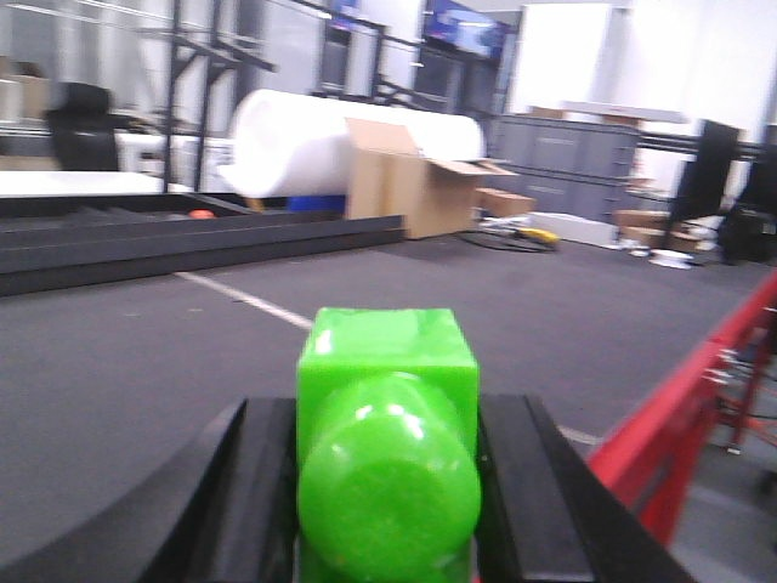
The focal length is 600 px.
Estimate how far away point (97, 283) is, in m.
1.127
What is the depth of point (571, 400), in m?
0.854
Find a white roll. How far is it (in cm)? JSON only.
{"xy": [293, 146], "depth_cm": 195.0}
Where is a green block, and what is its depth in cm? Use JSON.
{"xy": [386, 397], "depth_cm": 9.6}
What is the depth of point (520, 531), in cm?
8.2
